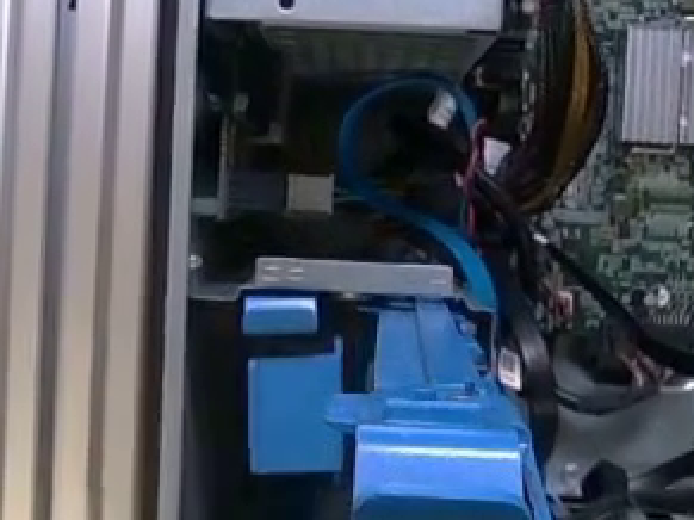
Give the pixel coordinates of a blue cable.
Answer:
[475,256]

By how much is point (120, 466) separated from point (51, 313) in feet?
0.215

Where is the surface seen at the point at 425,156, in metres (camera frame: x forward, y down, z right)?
(0.277, -0.031, 0.023)

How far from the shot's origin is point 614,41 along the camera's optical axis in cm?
33.8

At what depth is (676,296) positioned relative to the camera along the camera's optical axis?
345mm

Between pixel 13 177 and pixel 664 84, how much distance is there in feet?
0.808

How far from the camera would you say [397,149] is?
0.284 meters

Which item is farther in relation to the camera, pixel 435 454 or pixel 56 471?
pixel 56 471

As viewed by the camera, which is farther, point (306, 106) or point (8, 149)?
point (8, 149)

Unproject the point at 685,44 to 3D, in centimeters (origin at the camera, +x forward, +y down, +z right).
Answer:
(33.1, -7.7, 12.0)

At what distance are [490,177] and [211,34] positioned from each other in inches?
3.61

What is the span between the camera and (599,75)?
0.268 metres

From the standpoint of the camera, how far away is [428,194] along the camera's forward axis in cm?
27.5

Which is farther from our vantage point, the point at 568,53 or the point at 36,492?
the point at 36,492

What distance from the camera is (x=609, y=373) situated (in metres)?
0.347

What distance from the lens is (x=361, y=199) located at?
0.270 meters

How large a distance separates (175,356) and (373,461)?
9.4 cm

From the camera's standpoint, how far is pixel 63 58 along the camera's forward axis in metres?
0.362
